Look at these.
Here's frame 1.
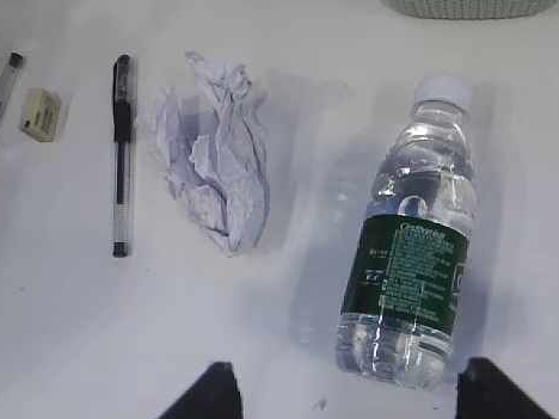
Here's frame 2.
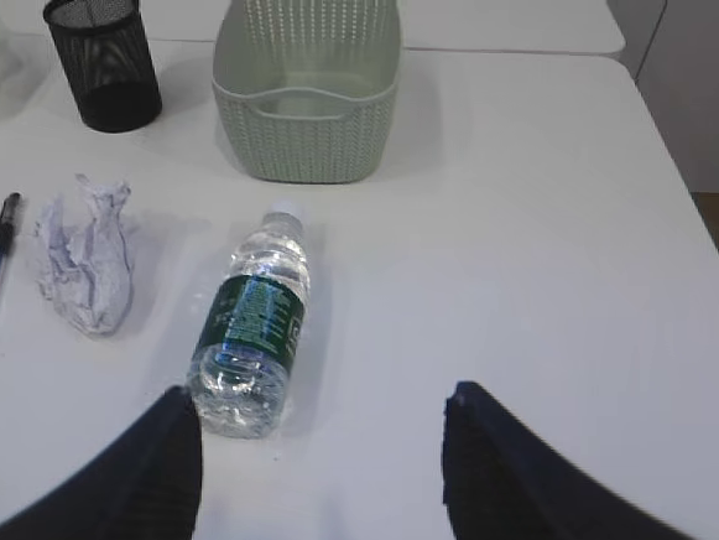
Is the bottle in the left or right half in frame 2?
left
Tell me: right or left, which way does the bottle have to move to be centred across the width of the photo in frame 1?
left
